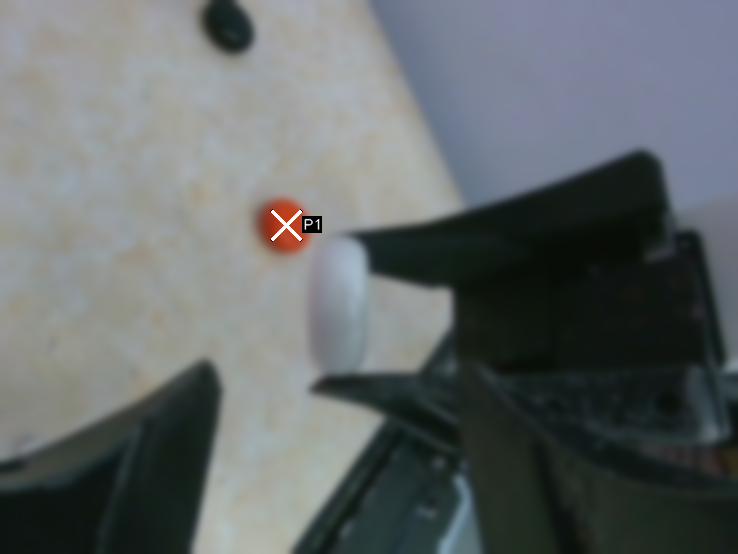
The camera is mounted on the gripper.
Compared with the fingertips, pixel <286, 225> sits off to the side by 0.05 m left.
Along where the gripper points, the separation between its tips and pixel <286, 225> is 0.26 m.
